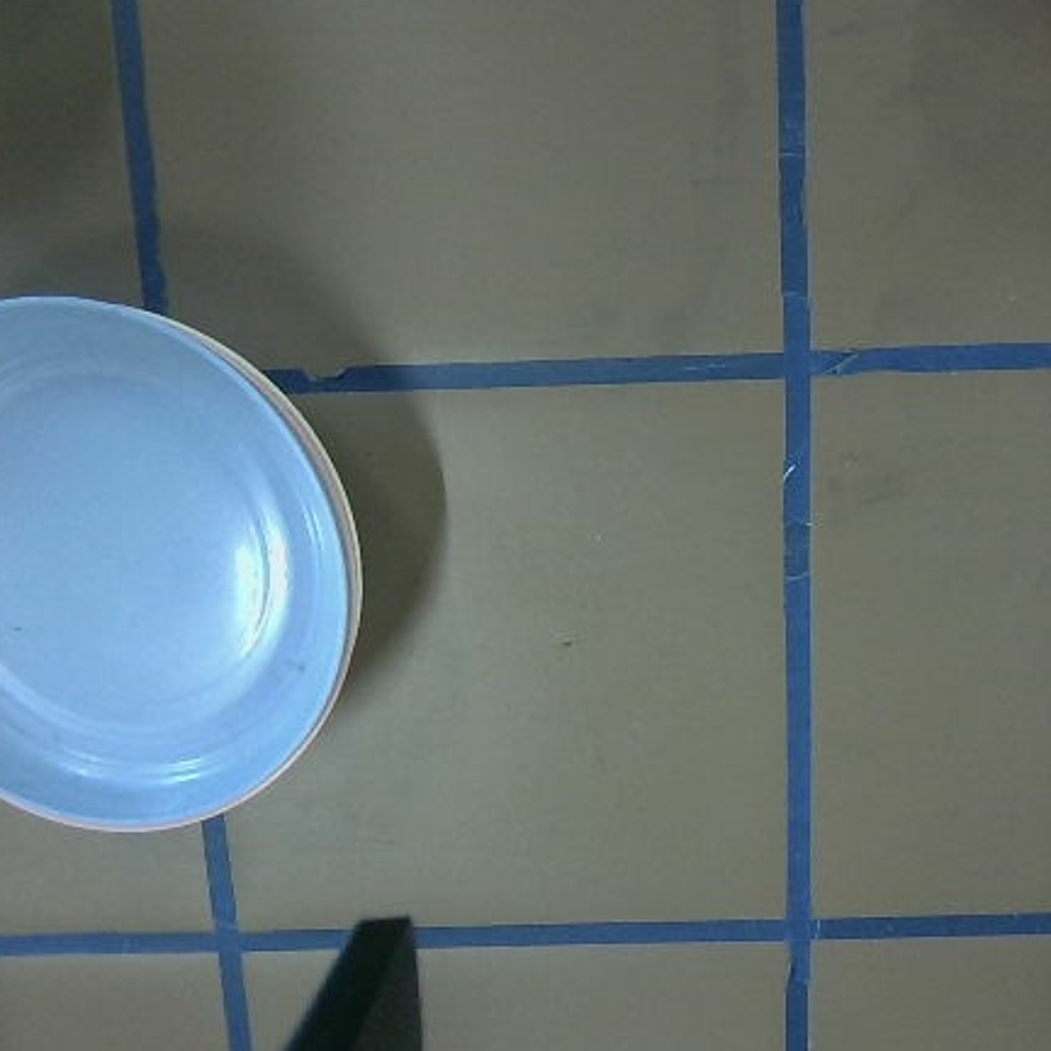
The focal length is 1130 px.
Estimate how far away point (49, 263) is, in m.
0.43
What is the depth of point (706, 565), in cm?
45.2
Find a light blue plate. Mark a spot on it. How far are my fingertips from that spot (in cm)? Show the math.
Where the fingertips would meet: at (754, 937), depth ≈ 16.0 cm
Light blue plate: at (122, 548), depth ≈ 44.6 cm
Forward = object depth - fingertip depth = 44.6 - 16.0 = 28.6 cm
Right of the fingertips ≈ -22.8 cm
Down from the fingertips ≈ -5.1 cm
Straight-line distance = √(forward² + right² + down²) = √(28.6² + (-22.8)² + (-5.1)²) = 36.9 cm
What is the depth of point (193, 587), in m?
0.45
